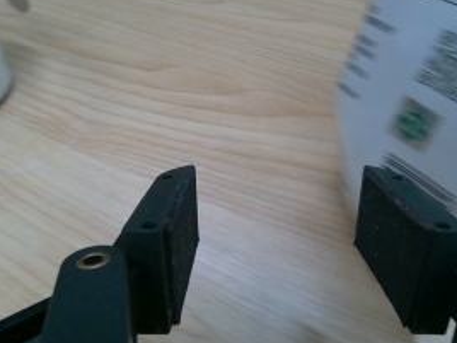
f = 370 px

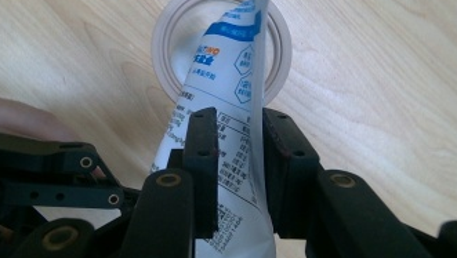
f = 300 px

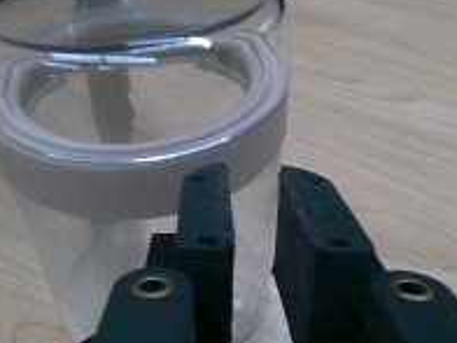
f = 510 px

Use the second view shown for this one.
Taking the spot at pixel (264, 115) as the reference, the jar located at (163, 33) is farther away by 5.4 cm.
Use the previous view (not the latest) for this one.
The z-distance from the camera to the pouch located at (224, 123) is 11.6 cm.
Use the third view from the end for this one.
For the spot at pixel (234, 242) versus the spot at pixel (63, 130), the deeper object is the spot at pixel (63, 130).
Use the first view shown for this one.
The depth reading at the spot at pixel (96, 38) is 25.2 cm.
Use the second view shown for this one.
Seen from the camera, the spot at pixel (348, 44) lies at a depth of 27.1 cm.
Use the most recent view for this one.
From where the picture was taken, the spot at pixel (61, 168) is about 10.6 cm away.
